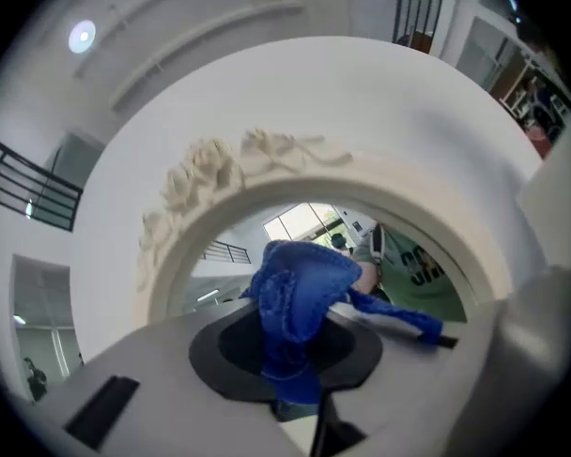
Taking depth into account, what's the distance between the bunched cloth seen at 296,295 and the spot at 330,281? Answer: 2.2 cm
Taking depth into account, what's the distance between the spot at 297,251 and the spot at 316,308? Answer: 3.8 cm
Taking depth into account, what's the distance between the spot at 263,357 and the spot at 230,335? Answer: 3.4 cm
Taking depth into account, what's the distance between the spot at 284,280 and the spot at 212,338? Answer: 5.1 cm
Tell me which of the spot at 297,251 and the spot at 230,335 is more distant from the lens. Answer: The spot at 297,251
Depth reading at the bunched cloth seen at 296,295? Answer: 8.1 cm
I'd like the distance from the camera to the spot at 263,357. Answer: 7.6 cm
